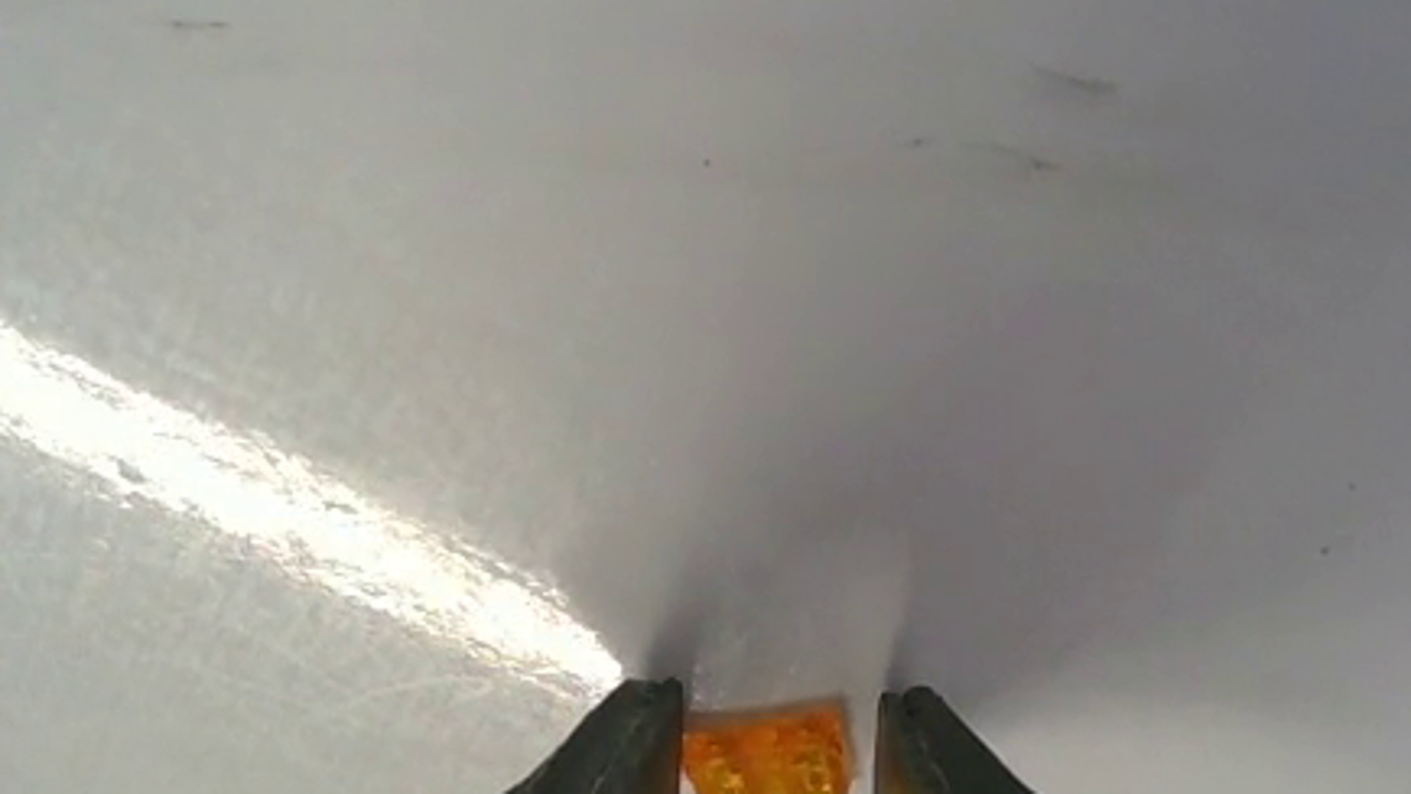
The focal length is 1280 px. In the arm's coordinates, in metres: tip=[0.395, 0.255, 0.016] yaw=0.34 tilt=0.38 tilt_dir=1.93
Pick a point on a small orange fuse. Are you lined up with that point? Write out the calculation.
Small orange fuse: at (772, 763)
Where the gripper would land: (751, 702)
Offset right in the picture ≈ 0.003 m
Offset up in the picture ≈ -0.007 m
Picture right, in the arm's axes = (cos(yaw), sin(yaw)) = (cos(0.34), sin(0.34)) = (0.943, 0.333)
Picture up, in the arm's axes = (-sin(yaw), cos(yaw)) = (-0.333, 0.943)
Move = offset right × picture right + offset up × picture up = 0.003 × (0.943, 0.333) + (-0.007) × (-0.333, 0.943) = (0.005, -0.006) m
Goal = tip + move = (0.395, 0.255) + (0.005, -0.006) = (0.400, 0.249) m
Length of the move = √(0.005² + (-0.006)²) = 0.008 m
Lined up (within 0.02 m)? 0.008 < 0.02, so yes
